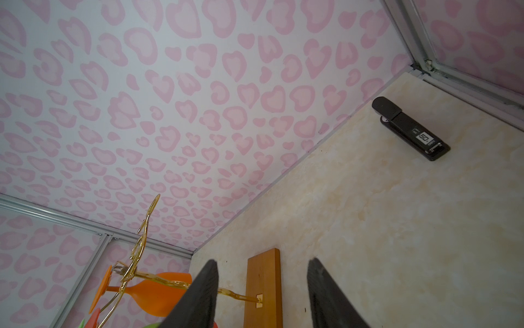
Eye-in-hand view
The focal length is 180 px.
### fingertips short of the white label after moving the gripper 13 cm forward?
Yes.

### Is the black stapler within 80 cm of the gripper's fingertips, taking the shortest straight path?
Yes.

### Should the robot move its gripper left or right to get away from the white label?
left

